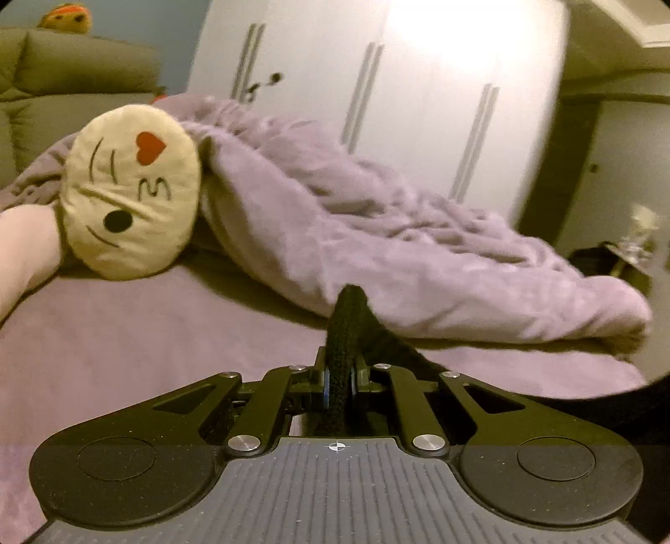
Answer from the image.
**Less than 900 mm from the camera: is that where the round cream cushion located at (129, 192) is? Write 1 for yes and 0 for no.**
1

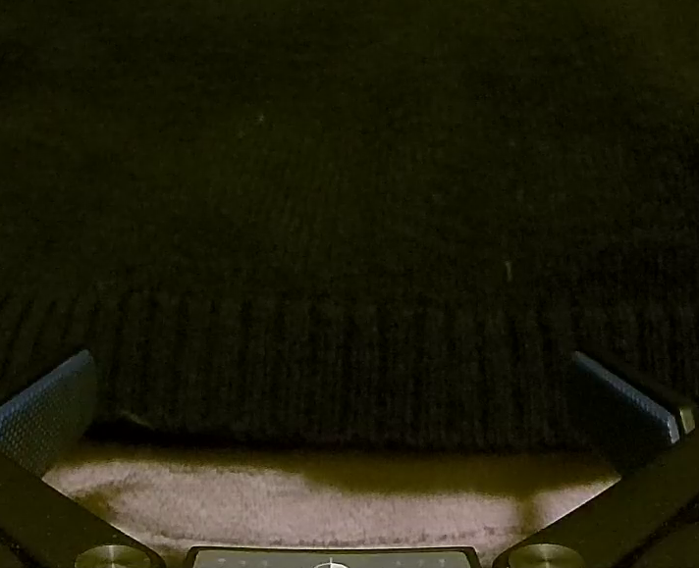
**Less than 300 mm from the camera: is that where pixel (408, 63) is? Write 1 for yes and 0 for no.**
1

